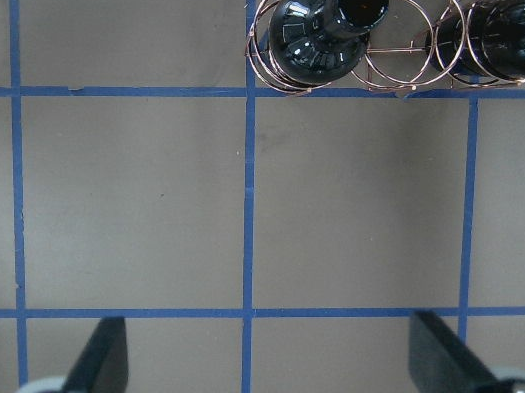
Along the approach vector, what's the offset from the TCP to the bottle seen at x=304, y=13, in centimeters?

15.9 cm.

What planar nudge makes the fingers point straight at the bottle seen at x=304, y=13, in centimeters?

Right 3.7 cm, then up 13.7 cm.

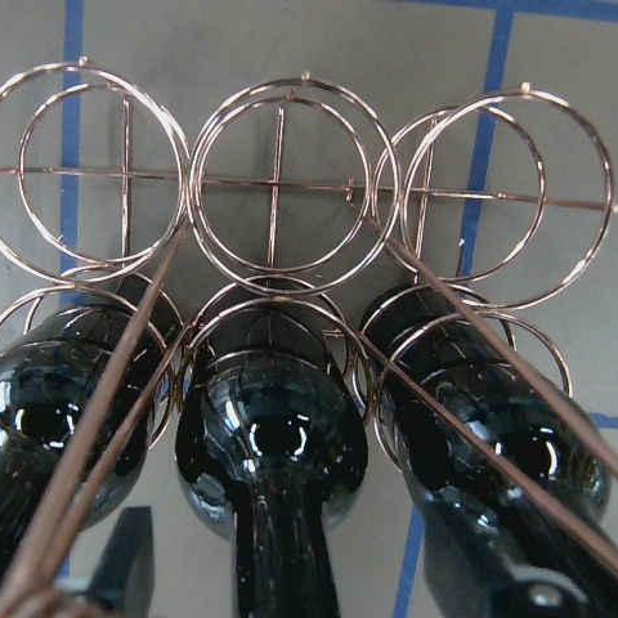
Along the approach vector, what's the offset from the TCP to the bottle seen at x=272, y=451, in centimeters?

2.9 cm.

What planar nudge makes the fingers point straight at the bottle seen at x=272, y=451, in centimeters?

Left 0.3 cm, then up 1.1 cm.

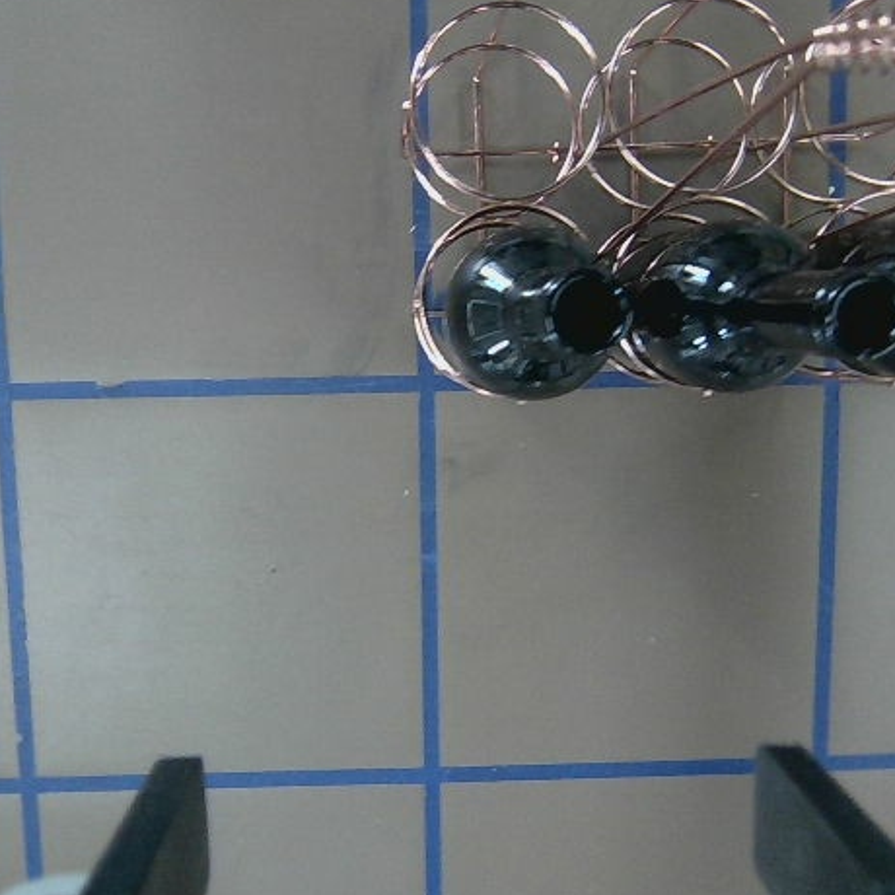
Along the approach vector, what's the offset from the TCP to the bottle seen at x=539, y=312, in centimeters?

12.0 cm.

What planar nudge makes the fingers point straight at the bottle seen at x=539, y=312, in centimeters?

Right 2.8 cm, then up 8.6 cm.

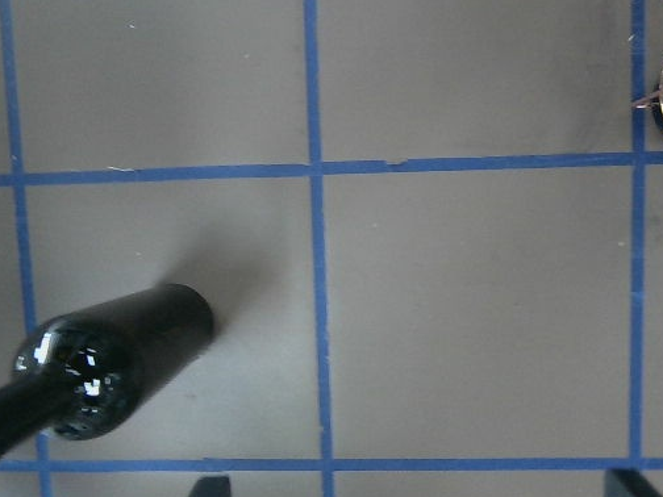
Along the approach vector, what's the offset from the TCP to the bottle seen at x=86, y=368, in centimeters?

16.3 cm.

